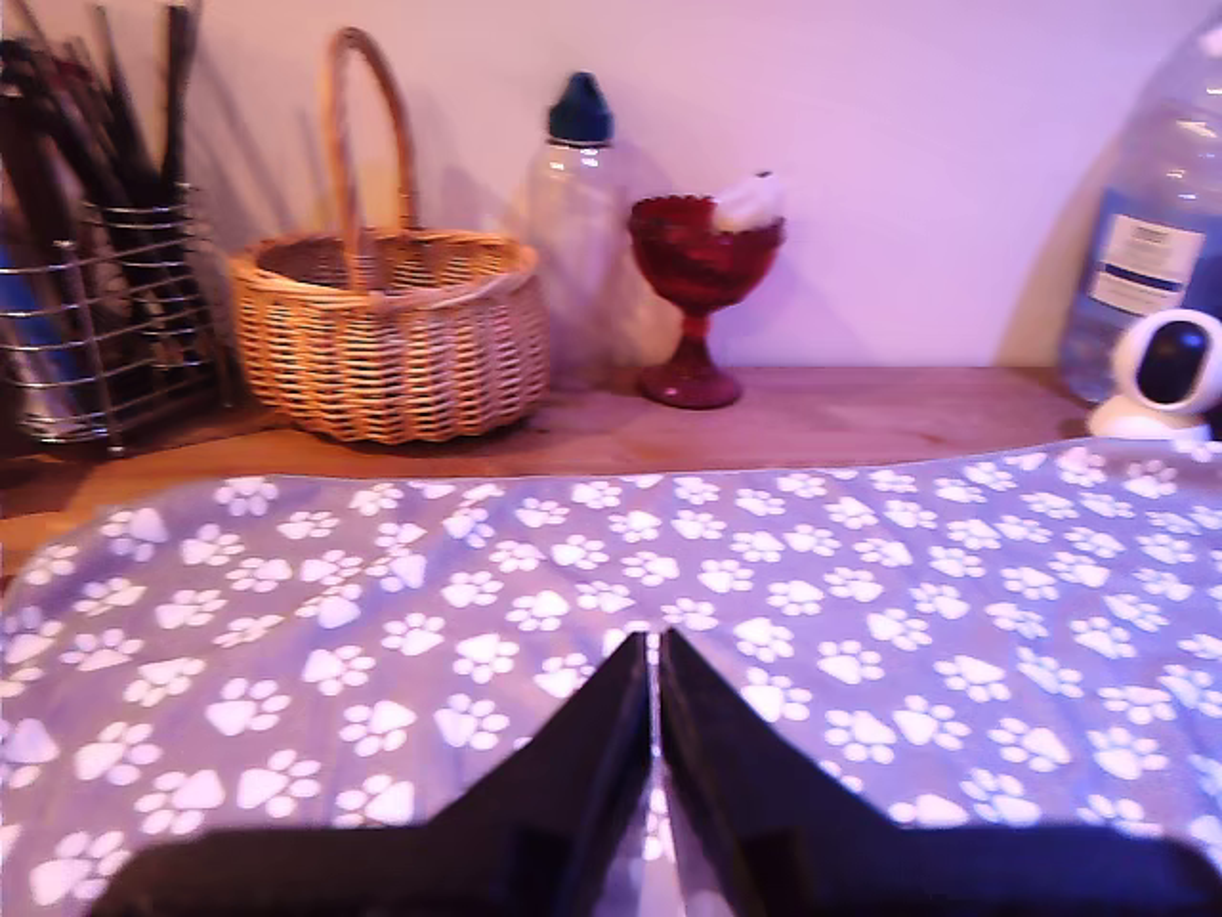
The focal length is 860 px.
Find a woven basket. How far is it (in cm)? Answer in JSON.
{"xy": [396, 335], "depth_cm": 57.0}
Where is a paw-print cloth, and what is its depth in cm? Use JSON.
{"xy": [982, 635], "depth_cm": 47.0}
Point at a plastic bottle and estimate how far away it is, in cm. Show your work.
Pixel: (575, 201)
Opposite edges: (577, 73), (577, 388)
Size in the image = 388 - 73 = 315 px
True size ~ 24.7 cm
Distance = focal length * true size / size in the image = 860 * 24.7 / 315 = 67.4 cm
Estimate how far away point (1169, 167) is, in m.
0.68
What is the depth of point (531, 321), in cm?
63.2
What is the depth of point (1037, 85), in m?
0.70
